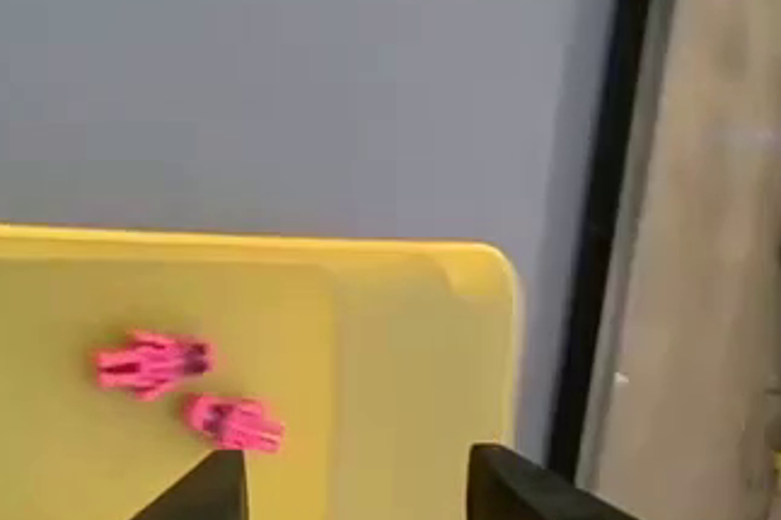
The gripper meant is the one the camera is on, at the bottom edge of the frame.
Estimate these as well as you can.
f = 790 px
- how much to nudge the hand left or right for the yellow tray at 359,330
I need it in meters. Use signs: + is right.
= 0.016
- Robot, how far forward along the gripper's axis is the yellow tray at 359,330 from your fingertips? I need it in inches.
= 5.9
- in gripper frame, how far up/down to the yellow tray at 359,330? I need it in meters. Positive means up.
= -0.025
